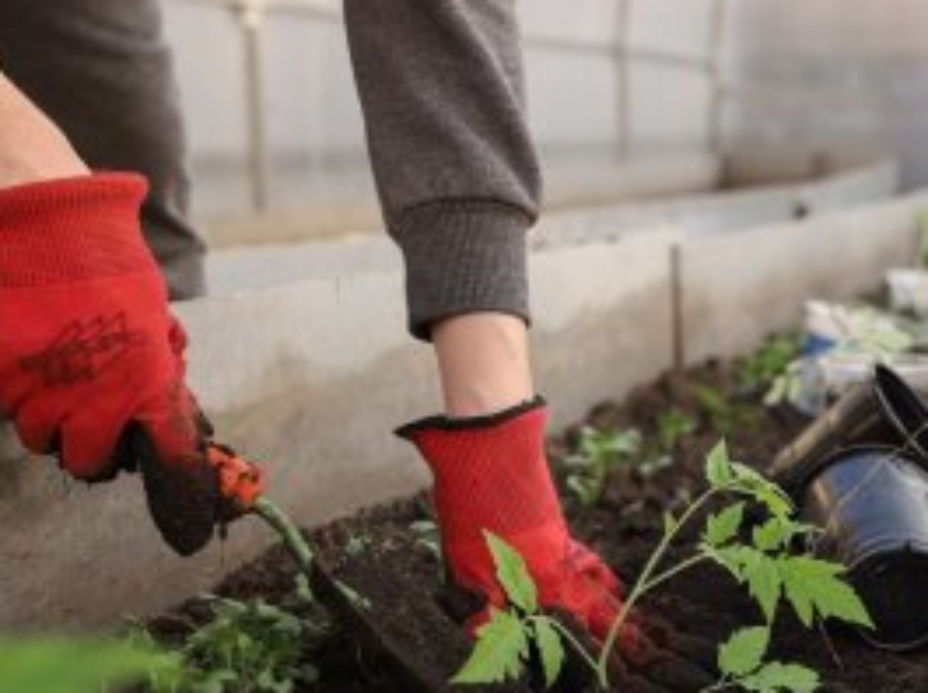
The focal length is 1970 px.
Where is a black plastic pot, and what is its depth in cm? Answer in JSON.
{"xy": [887, 544], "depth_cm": 117.3}
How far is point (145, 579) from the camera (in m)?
1.198
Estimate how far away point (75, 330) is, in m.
1.037
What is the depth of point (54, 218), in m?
1.042
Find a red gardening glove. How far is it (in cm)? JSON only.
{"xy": [513, 512], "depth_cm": 112.9}
